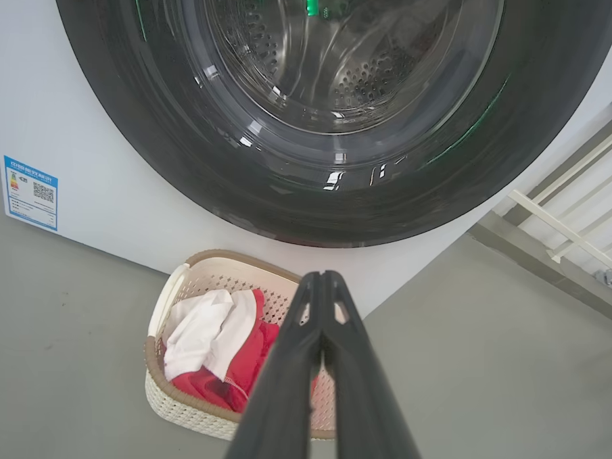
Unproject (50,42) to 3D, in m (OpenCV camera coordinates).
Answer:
(-0.245, -0.179, 0.322)

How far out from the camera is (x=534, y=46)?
1.025ft

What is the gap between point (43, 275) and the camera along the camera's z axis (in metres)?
0.45

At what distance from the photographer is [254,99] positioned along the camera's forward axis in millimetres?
399

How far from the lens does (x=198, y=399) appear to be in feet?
1.18

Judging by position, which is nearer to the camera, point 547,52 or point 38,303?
point 547,52

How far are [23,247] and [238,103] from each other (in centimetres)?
36.5

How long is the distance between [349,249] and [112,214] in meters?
0.34

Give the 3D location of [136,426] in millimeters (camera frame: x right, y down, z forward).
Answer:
(-214, 249, 400)

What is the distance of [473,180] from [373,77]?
0.559 ft

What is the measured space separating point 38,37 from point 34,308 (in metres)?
0.32

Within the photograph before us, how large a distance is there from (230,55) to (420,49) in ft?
0.69

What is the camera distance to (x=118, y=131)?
0.38m

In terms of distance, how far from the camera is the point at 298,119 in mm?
419

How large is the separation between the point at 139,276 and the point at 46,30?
0.34m

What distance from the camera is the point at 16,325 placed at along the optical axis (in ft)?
1.31

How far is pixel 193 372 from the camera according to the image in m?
0.36

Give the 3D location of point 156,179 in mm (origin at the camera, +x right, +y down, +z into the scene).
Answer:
(-185, -62, 417)

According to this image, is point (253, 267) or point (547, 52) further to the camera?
point (253, 267)

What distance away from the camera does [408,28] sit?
35.9 centimetres
